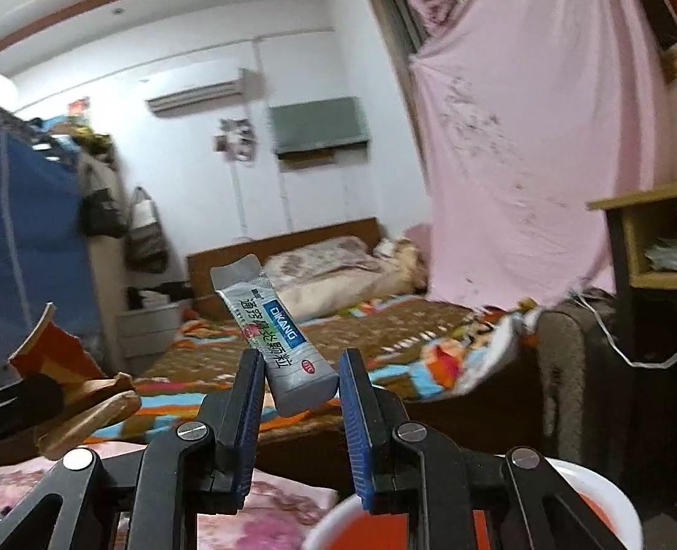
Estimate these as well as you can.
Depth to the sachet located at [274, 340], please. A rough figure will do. Roughly 131 mm.
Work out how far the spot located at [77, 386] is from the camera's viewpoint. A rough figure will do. Roughly 121 mm.
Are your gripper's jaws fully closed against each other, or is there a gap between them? There is a gap between the jaws, so the gripper is at least partly open.
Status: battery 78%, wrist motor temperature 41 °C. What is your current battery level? My battery level is 78%.
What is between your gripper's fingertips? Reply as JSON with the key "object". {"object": "silver and blue packet with printed text"}
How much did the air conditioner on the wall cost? I can't tell from the photo how much the air conditioner cost.
